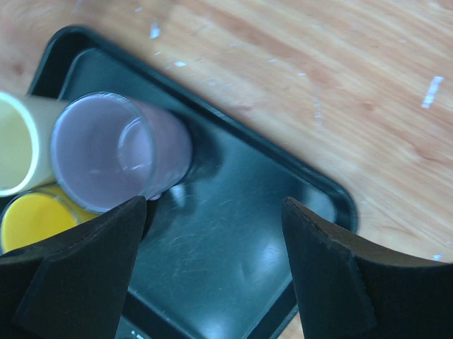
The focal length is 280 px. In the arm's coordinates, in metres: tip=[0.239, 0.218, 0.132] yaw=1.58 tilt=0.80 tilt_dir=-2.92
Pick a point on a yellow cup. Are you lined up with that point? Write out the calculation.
Yellow cup: at (43, 212)
Spot straight below the gripper: (244, 177)
Error right in the image ≈ -0.174 m
Error up in the image ≈ -0.030 m
Image right, in the arm's axes = (cos(yaw), sin(yaw)) = (cos(1.58), sin(1.58)) = (-0.009, 1.000)
Image up, in the arm's axes = (-sin(yaw), cos(yaw)) = (-1.000, -0.009)
Move = error right · image right + error up · image up = -0.174 · (-0.009, 1.000) + (-0.030) · (-1.000, -0.009) = (0.032, -0.174) m
New position = tip + move = (0.239, 0.218) + (0.032, -0.174) = (0.271, 0.044) m
Length of the move = √(0.032² + (-0.174)²) = 0.177 m
Lined up (within 0.02 m)? 0.177 ≥ 0.02, so no
